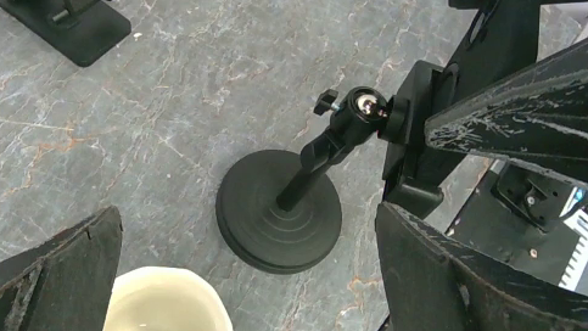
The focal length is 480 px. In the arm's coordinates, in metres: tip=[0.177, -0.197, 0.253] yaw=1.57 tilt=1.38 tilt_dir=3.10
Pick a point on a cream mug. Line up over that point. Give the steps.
Cream mug: pixel (175, 312)
Going straight down, the gripper lands at: (199, 304)
Error right in the image ≈ -0.012 m
Error up in the image ≈ 0.000 m
Image right, in the arm's axes = (cos(yaw), sin(yaw)) = (cos(1.57), sin(1.57)) = (0.001, 1.000)
Image up, in the arm's axes = (-sin(yaw), cos(yaw)) = (-1.000, 0.001)
Move = error right * image right + error up * image up = -0.012 * (0.001, 1.000) + 0.000 * (-1.000, 0.001) = (0.000, -0.012) m
Goal = tip + move = (0.177, -0.197) + (0.000, -0.012) = (0.177, -0.209) m
Distance to move = sqrt(0.000^2 + (-0.012)^2) = 0.012 m
Lined up to begin with (within 0.02 m)? 0.012 < 0.02, so yes
